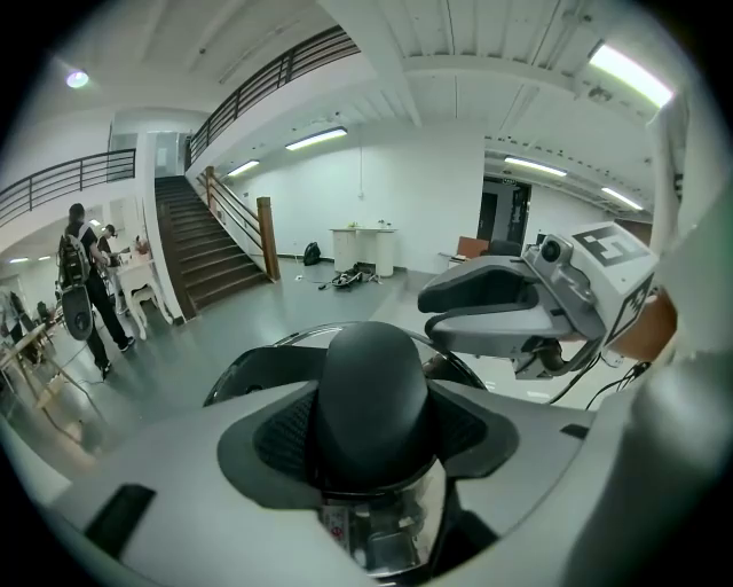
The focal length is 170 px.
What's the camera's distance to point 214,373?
Depth: 95 centimeters.
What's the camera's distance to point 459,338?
Depth: 11 centimeters.
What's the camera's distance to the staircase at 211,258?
Depth: 210 centimeters.
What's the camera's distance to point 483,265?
Depth: 14 centimeters.
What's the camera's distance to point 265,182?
Depth: 342 centimeters.
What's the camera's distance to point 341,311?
Depth: 179 centimeters.
